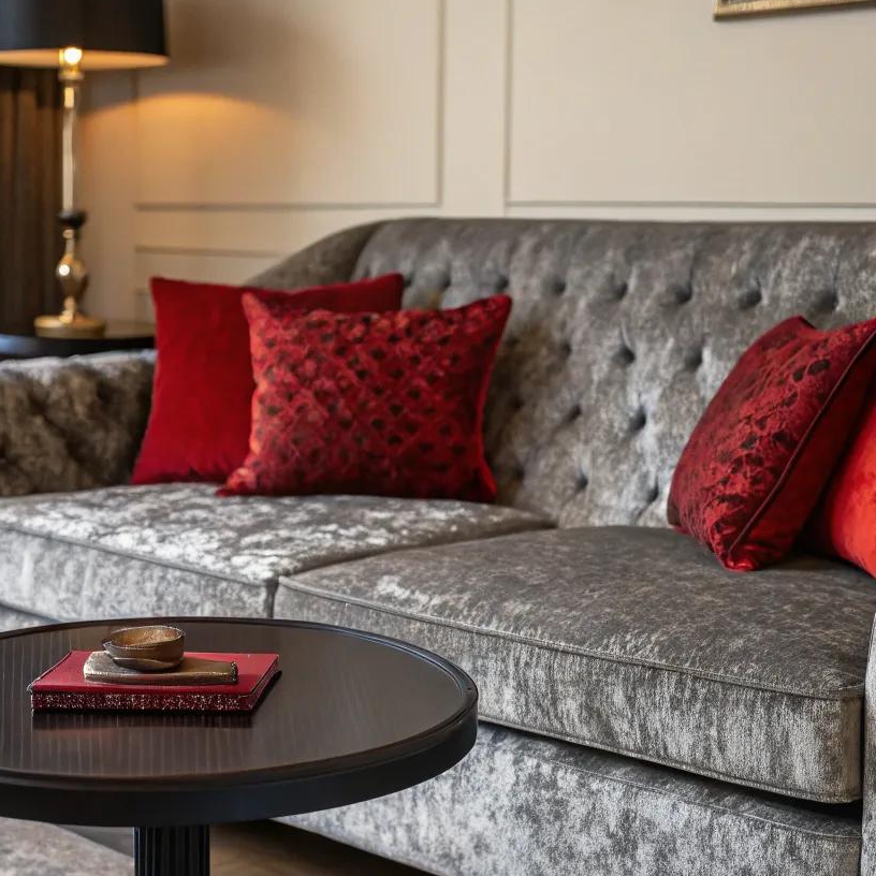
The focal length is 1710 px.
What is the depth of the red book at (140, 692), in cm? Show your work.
Edges: (31, 683), (272, 686)
Real span: about 23.0 cm
Apparent span = sqrt((272 - 31)^2 + (686 - 683)^2) = 241 px
Distance = focal length * real span / apparent span = 1710 * 23.0 / 241 = 163.2 cm
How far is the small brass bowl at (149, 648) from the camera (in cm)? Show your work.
Edges: (104, 648), (184, 648)
Real span: about 7.9 cm
Apparent span = 184 - 104 = 80 px
Distance = focal length * real span / apparent span = 1710 * 7.9 / 80 = 168.9 cm
